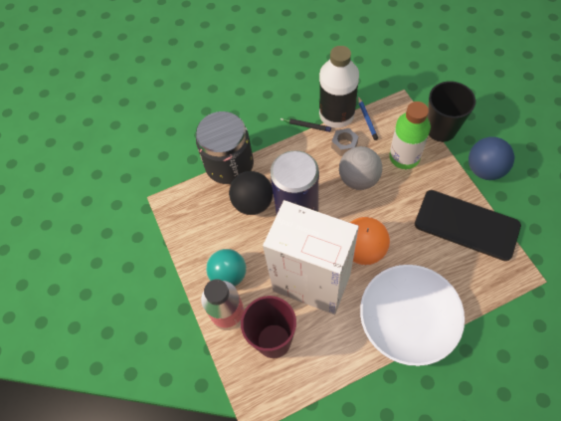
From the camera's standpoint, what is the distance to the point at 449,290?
2.368ft

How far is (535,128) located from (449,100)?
0.158 meters

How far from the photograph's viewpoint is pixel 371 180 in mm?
784

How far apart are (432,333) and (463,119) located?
325mm

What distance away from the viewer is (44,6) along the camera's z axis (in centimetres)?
105.9

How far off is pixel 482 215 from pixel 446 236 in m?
0.068

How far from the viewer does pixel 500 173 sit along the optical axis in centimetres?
78.3

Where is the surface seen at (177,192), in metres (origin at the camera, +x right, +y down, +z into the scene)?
(-0.164, -0.028, 0.846)

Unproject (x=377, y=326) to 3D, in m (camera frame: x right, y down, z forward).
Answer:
(0.133, 0.160, 0.720)

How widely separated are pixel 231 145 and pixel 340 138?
200 millimetres

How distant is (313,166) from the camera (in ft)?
2.332

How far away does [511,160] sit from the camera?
30.67 inches

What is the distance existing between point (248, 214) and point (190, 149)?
6.84 inches

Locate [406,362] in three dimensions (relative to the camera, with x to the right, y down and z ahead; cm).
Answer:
(16.3, 19.7, 67.7)

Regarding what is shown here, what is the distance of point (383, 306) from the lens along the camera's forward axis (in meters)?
0.737

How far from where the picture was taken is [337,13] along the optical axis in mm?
1007

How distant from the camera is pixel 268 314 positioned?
0.700 metres
